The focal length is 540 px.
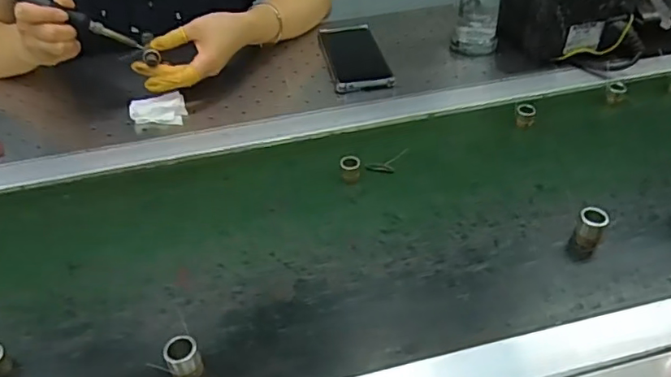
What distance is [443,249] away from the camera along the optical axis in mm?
480

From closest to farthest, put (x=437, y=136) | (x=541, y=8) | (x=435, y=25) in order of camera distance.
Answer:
(x=437, y=136), (x=541, y=8), (x=435, y=25)

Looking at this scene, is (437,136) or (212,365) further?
(437,136)

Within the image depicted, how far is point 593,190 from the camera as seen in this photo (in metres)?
0.539

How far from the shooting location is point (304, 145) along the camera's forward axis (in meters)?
0.597

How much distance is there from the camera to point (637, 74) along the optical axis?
697mm

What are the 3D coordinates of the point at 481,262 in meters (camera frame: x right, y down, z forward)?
(0.127, 0.065, 0.470)

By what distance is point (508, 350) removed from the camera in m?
0.717

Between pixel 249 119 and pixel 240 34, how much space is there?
115mm

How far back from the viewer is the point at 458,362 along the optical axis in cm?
74.0

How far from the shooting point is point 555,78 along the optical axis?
683mm

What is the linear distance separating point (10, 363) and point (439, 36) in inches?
26.22

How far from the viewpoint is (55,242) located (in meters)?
0.502

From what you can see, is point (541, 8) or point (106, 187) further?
point (541, 8)

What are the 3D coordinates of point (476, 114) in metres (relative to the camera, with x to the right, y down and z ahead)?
(0.168, -0.089, 0.644)

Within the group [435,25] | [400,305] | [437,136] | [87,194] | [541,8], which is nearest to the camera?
[400,305]

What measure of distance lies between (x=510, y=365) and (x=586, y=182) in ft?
0.944

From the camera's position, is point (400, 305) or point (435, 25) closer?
point (400, 305)

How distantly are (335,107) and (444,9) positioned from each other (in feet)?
1.182

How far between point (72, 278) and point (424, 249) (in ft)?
1.017

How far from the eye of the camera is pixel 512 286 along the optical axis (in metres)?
0.450

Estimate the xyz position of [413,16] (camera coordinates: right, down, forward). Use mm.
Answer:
(124, -274, 861)

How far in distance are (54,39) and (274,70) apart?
26.3 cm
